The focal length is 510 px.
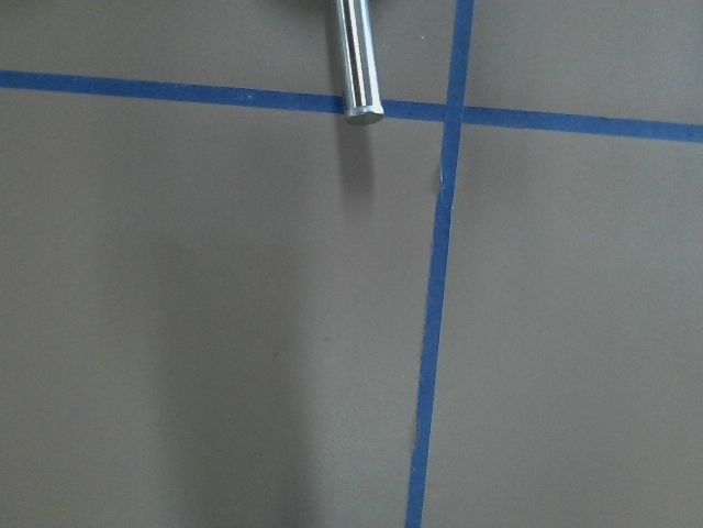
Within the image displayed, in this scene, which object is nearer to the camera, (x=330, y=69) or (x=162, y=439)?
(x=330, y=69)

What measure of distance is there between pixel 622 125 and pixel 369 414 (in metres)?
0.23

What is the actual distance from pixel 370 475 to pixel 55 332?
8.34 inches

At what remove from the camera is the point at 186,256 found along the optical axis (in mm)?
304

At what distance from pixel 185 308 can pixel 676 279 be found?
295 mm

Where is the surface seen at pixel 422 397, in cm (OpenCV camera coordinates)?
(4.2, 8.2, 31.0)

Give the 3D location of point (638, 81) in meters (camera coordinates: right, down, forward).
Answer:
(0.165, -0.104, 0.293)

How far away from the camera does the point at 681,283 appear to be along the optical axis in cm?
30.3

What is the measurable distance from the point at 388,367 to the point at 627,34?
23.8 cm

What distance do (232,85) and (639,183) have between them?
9.64 inches

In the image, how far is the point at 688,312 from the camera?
0.998 ft

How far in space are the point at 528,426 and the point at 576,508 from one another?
0.202ft

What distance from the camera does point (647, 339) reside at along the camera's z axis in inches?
12.03

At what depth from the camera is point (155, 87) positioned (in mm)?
295

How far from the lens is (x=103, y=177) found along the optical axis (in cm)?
30.0

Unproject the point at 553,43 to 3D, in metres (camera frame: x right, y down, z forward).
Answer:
(0.115, -0.126, 0.291)

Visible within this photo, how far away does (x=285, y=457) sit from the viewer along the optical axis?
314mm

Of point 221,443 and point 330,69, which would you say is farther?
point 221,443

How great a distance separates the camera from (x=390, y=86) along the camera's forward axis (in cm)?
29.4

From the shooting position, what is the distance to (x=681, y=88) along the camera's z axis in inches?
11.53
